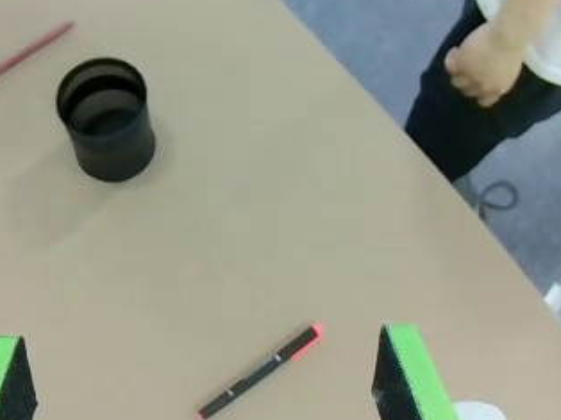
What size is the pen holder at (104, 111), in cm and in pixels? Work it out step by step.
Real size ≈ 11.9 cm
Opposite edges: (94, 59), (115, 180)
Size in pixels = √((115 − 94)² + (180 − 59)²) = 123 px
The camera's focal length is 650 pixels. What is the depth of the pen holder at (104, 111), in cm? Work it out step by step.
Distance = focal length × real size / size in pixels = 650 × 11.9 / 123 = 62.9 cm
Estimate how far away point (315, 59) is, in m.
0.69
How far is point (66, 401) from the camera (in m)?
0.55
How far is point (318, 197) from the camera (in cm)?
62.6
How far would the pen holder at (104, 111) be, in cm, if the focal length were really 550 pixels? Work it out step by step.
Distance = focal length × real size / size in pixels = 550 × 11.9 / 123 = 53.2 cm
